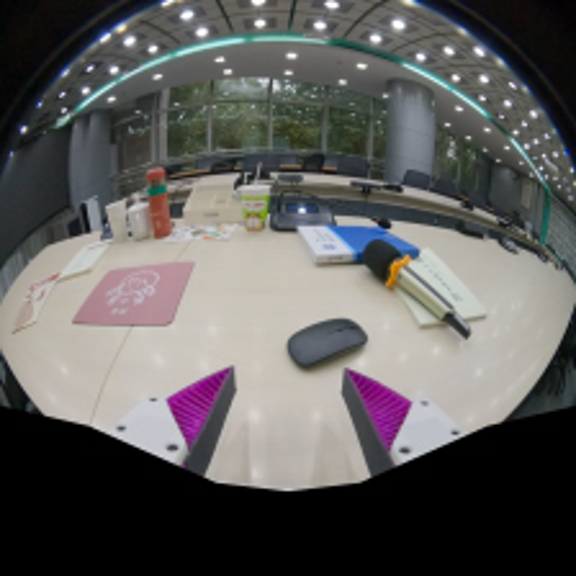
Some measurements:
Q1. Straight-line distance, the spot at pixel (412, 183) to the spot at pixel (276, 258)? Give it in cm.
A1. Somewhere around 350.0 cm.

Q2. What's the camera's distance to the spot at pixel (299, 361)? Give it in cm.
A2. Its depth is about 26.0 cm.

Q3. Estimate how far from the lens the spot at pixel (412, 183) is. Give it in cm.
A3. 290.2 cm or so.

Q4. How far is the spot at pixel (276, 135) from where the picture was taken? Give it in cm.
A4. Roughly 428.2 cm.

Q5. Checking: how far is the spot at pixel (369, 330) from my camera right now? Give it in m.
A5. Looks like 0.322 m.

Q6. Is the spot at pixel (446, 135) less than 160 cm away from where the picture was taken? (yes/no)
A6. no

